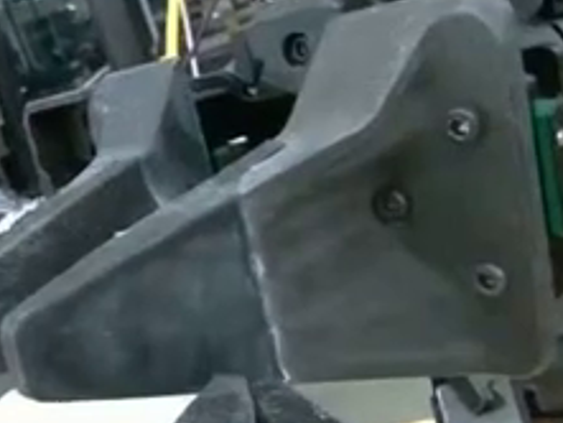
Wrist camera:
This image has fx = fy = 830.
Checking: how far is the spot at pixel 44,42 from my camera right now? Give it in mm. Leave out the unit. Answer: 3302
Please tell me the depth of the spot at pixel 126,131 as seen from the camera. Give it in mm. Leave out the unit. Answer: 162
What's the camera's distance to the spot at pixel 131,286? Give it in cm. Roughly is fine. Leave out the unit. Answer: 11
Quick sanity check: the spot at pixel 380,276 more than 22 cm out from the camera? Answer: no
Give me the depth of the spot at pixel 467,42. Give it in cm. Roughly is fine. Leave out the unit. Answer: 12
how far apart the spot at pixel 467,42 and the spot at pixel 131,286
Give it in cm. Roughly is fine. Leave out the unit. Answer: 6
